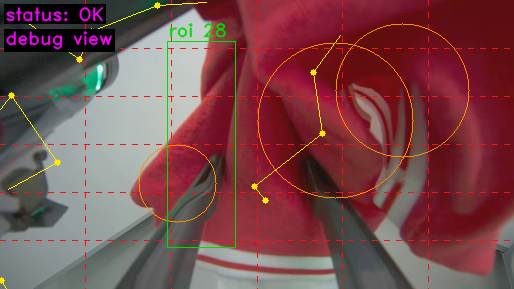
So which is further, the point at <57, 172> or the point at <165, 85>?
The point at <165, 85> is further away.
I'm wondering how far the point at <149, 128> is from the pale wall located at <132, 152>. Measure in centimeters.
Roughly 7.7 centimetres.
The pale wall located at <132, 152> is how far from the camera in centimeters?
Roughly 53.4 centimetres.
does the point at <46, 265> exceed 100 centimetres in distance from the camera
no
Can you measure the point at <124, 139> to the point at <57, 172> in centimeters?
Best guess: 15.3 centimetres.
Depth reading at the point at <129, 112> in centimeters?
Maybe 49.6 centimetres.
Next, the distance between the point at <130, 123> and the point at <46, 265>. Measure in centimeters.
roughly 41.1 centimetres
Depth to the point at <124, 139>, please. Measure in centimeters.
50.9 centimetres.
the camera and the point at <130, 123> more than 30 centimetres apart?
yes
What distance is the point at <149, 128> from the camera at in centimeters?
Roughly 55.0 centimetres from the viewpoint.
